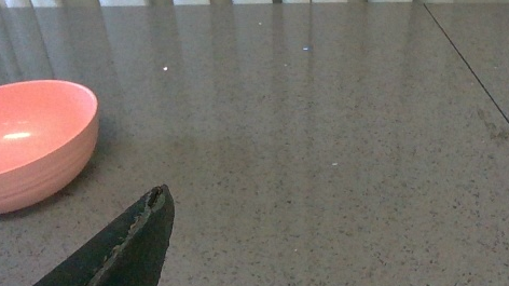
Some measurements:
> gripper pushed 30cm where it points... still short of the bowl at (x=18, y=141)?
No
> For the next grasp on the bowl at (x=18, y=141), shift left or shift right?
Left
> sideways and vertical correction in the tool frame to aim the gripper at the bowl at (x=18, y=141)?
25.8cm left, then 15.4cm down
